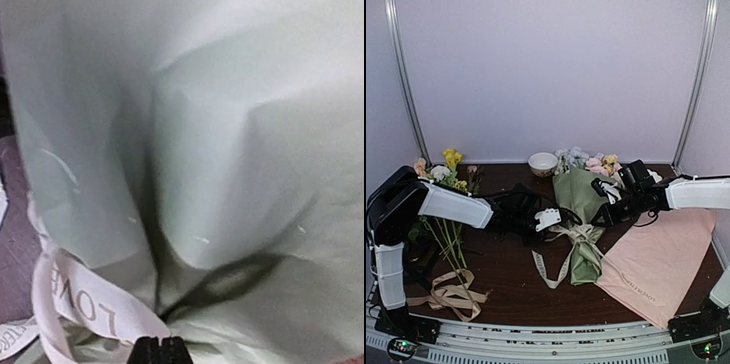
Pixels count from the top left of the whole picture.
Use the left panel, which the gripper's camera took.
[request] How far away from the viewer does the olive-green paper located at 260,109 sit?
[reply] Approximately 8.1 cm.
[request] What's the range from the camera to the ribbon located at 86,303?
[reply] Approximately 10.3 cm.
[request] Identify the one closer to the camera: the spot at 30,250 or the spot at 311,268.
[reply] The spot at 311,268.
